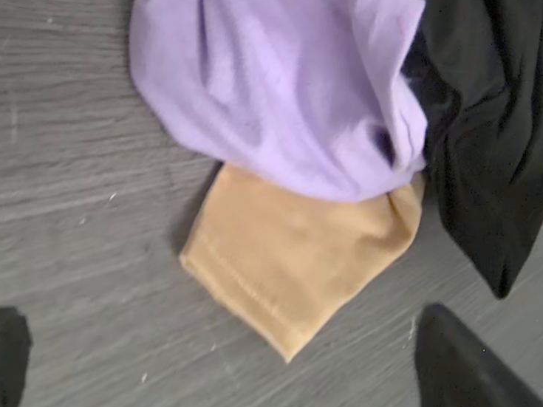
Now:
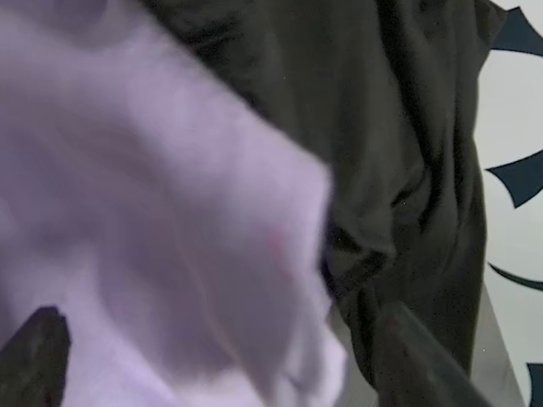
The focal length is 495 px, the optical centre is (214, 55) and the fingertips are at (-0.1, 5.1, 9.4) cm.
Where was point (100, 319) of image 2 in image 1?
[293, 98]
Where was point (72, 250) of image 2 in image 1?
[288, 57]
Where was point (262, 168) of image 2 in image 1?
out of view
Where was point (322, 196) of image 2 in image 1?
[421, 8]
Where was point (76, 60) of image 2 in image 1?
out of view
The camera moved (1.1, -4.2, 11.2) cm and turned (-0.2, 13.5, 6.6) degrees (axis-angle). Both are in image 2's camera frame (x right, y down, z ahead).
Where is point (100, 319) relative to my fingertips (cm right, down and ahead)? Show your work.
Same point in image 1: (293, 98)
Lens distortion: small
Corrected for the turn = (293, 98) rotated by (0.2, -13.5, -6.6) degrees = (180, 93)
Disparity in y = 93 − 319 = -226 px
Pixels from centre = 93 − 55 = 38 px
Depth = (focal length × move down − pixels from centre × move ahead) / disparity = (495 × (-4.2) − 38 × 11.2) / (-226) = (-2079 − 425.6) / (-226) = -2504.6 / (-226) = 11.1 cm
Right of the camera ≈ -2.6 cm
Down from the camera ≈ 5.6 cm
From the fingertips = (right, down, depth) − fingertips = (-2.6, 5.6, 11.1) − (-0.1, 5.1, 9.4) = (-2.5, 0.5, 1.7) cm
Would closing now pinch that exact spot? maybe
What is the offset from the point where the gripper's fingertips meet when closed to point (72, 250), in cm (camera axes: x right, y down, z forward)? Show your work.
Same point in image 1: (288, 57)
Lens distortion: small
Corrected for the turn = (288, 57) rotated by (0.2, -13.5, -6.6) degrees = (171, 54)
Disparity in y = 54 − 250 = -196 px
Pixels from centre = 54 − 55 = -1 px
Depth = (focal length × move down − pixels from centre × move ahead) / disparity = (495 × (-4.2) − (-1) × 11.2) / (-196) = (-2079 − (-11.2)) / (-196) = -2067.8 / (-196) = 10.6 cm
Right of the camera ≈ -3.1 cm
Down from the camera ≈ 3.9 cm
From the fingertips = (right, down, depth) − fingertips = (-3.1, 3.9, 10.6) − (-0.1, 5.1, 9.4) = (-3.0, -1.2, 1.2) cm
Would closing now pinch that exact spot? no
